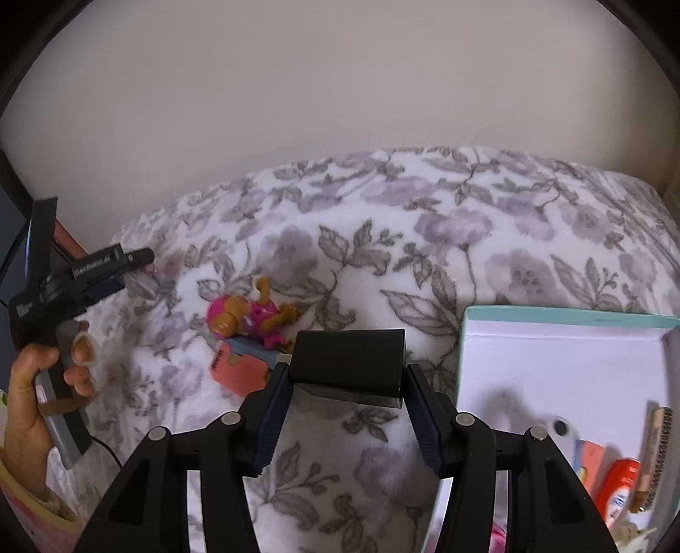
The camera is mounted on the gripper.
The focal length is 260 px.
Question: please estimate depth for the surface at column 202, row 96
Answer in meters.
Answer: 0.27 meters or so.

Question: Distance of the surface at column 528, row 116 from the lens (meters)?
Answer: Roughly 0.21 meters from the viewpoint.

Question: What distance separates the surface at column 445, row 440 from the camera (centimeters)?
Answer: It's about 7 centimeters away.

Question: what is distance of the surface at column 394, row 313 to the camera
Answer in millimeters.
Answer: Around 186 millimeters.

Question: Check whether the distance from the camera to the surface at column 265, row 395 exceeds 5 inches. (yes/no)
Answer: no

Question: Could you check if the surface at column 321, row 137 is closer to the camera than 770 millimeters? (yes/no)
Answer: yes

